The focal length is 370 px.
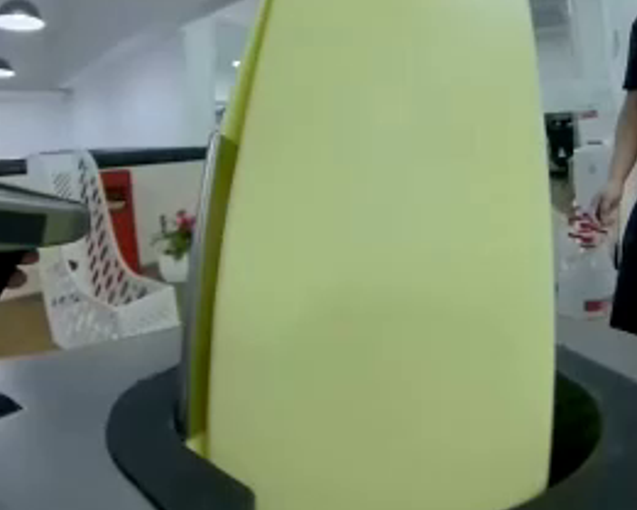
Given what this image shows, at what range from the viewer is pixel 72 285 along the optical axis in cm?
52.6

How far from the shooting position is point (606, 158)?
1.857 metres

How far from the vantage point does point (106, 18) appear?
3.575 meters

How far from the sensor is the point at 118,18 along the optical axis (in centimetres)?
341.6

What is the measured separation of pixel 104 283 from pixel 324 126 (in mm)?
630

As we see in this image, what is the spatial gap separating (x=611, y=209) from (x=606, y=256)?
30.77 inches

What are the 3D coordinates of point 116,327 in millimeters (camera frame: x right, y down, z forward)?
(-242, 97, 453)

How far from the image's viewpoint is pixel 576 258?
1.491m

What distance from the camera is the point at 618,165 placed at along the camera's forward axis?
0.806 m

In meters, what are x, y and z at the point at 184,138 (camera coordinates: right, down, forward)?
(-1.355, -1.077, 3.522)

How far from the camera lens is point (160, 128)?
3733 mm

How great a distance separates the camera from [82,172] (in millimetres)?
546

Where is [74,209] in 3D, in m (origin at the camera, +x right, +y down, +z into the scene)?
(-0.161, -0.020, 0.233)

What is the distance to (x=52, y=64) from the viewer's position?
4530mm
